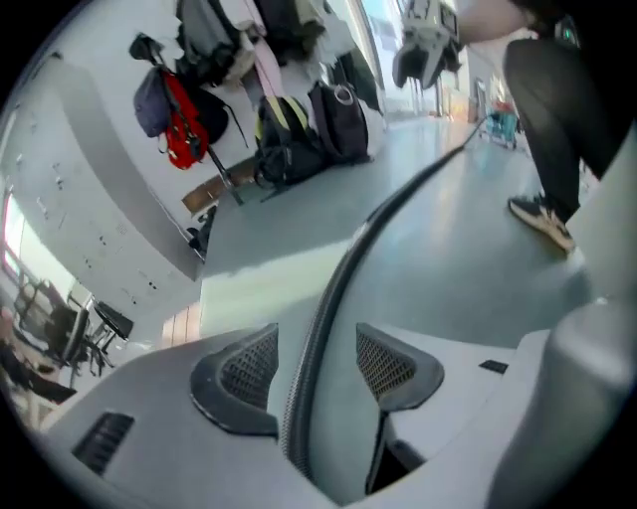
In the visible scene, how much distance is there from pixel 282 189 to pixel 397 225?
54.9 centimetres

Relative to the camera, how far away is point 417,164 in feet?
1.915

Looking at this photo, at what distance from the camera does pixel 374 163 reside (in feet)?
2.221

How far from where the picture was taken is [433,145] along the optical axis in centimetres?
74.0

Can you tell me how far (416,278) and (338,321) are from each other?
0.167 meters

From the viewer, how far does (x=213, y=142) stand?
2.290 feet

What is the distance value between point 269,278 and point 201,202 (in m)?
1.113

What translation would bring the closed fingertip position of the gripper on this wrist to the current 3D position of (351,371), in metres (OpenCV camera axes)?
(0.042, 0.120, 0.076)

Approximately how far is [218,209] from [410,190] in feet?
3.312

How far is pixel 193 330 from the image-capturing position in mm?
402

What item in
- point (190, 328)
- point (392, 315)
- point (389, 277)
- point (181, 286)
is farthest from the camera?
point (181, 286)

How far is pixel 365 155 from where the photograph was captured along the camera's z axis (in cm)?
70.3

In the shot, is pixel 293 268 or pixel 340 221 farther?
pixel 340 221

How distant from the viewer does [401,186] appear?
19.04 inches

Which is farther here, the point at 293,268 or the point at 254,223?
the point at 254,223

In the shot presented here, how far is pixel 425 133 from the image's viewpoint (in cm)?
101.8

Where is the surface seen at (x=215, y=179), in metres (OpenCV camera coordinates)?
(-0.765, -0.554, 0.939)

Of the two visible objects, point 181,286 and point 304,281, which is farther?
point 181,286

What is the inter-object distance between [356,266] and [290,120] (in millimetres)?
710

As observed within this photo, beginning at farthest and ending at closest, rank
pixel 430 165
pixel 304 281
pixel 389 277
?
pixel 430 165 → pixel 304 281 → pixel 389 277

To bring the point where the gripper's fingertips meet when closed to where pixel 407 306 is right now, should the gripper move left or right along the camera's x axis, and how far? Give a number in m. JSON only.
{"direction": "right", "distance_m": 0.145}

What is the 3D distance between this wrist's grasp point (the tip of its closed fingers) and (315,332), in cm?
13.1

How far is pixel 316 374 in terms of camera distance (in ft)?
0.612

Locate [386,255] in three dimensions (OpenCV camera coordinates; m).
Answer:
(0.148, 0.006, 0.309)

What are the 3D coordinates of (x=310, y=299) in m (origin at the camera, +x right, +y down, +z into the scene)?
(-0.015, 0.090, 0.285)

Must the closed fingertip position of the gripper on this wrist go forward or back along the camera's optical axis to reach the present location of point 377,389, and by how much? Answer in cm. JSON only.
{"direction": "back", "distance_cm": 4.3}

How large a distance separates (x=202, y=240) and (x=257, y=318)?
26.02 inches
